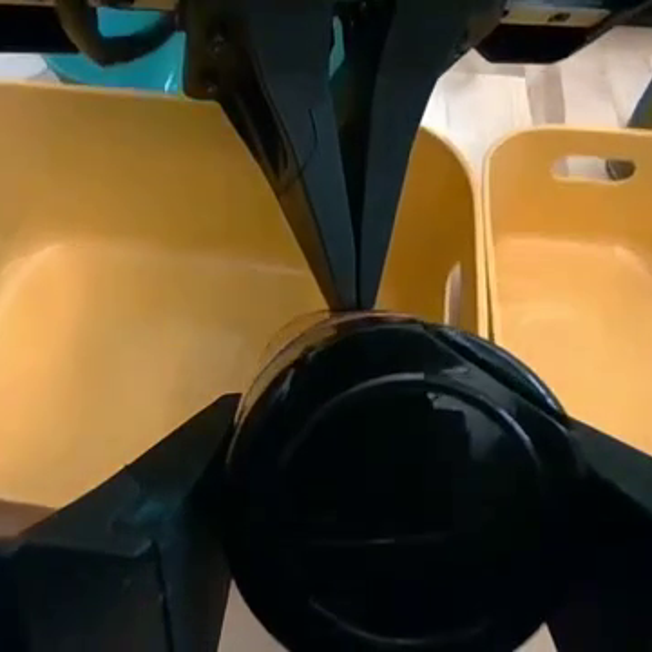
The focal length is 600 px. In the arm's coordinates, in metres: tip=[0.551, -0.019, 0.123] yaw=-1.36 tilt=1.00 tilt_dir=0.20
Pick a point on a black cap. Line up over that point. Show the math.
Black cap: at (399, 473)
Where the gripper would land: (364, 427)
Gap right in the image ≈ 0.001 m
Gap up in the image ≈ -0.021 m
Image right, in the arm's axes = (cos(yaw), sin(yaw)) = (cos(-1.36), sin(-1.36)) = (0.209, -0.978)
Image up, in the arm's axes = (-sin(yaw), cos(yaw)) = (0.978, 0.209)
Move = gap right × image right + gap up × image up = 0.001 × (0.209, -0.978) + (-0.021) × (0.978, 0.209) = (-0.020, -0.005) m
New position = tip + move = (0.551, -0.019) + (-0.020, -0.005) = (0.531, -0.024) m
Length of the move = √((-0.020)² + (-0.005)²) = 0.021 m
Lined up before the move (within 0.02 m)? 0.021 ≥ 0.02, so no
